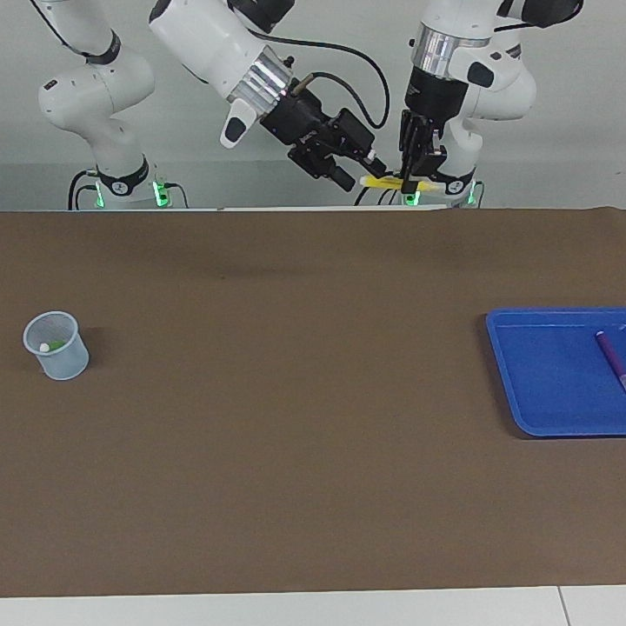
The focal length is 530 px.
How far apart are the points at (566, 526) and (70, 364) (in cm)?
88.2
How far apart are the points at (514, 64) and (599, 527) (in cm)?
70.4
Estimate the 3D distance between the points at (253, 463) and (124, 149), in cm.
76.7
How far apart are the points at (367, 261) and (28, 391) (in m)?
0.72
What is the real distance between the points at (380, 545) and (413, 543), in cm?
5.2
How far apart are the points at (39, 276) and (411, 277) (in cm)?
78.5
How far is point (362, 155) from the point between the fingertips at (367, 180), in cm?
6.7
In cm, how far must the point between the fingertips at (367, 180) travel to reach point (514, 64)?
23.1
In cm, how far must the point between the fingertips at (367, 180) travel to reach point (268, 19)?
24.9
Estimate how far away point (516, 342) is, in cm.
103.9
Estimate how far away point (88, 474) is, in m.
0.88
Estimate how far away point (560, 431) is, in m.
0.91
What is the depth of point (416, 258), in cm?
117.1
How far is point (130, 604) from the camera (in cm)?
77.2
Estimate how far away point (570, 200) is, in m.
2.12
